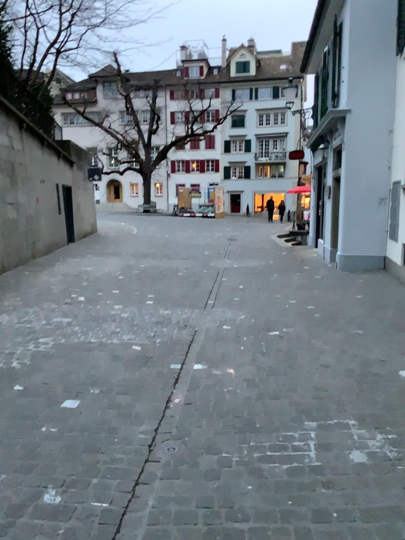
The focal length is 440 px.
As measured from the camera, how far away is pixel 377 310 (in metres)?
4.86

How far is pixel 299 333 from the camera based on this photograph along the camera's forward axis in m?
4.34

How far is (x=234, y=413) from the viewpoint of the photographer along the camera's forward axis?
281 cm

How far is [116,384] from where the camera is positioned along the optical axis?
3.31 metres

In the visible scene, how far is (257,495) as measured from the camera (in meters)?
2.01

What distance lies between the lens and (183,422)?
274 cm

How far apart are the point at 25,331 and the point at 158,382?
6.28ft

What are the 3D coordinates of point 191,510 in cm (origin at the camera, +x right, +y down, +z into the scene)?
(-4, 108, 193)

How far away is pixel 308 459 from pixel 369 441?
38cm

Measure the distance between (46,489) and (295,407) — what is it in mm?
1532

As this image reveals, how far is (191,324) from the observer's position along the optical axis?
480cm

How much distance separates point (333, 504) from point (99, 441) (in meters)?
1.30

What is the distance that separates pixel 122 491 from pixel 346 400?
1533 mm

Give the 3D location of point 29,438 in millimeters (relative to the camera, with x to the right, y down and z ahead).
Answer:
(-982, 997, 2518)

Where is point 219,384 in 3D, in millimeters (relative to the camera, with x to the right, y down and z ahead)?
(132, 894, 3291)

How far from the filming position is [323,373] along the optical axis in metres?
3.34

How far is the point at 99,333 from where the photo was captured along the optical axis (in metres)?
4.49
